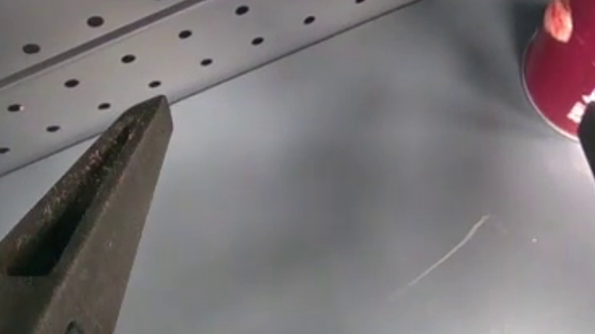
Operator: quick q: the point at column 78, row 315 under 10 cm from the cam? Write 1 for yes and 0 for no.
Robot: 1
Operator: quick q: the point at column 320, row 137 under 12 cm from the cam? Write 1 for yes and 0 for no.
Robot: 0
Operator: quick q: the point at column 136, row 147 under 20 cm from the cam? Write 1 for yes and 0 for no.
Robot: 1
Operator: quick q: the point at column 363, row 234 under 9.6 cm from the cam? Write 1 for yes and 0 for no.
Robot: 0
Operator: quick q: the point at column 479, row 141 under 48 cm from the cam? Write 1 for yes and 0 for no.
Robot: 1
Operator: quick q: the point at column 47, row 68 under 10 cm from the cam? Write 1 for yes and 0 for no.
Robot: 0
